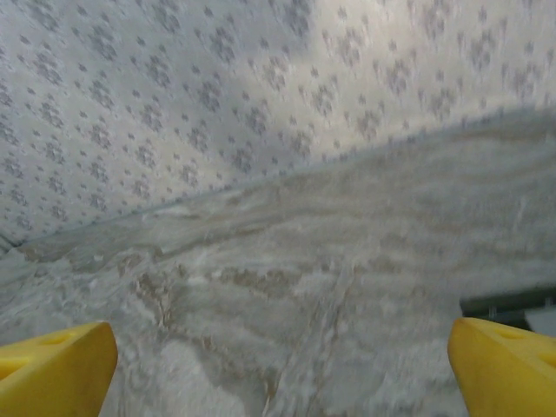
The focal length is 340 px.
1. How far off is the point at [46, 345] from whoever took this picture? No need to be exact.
8 cm
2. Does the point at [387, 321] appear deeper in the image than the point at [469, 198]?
No
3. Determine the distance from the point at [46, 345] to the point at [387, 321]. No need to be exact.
32 cm
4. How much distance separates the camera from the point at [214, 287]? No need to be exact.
46 cm
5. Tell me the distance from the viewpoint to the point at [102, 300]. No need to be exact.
53 cm
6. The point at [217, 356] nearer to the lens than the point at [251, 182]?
Yes
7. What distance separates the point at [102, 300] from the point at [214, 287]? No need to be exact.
21 cm
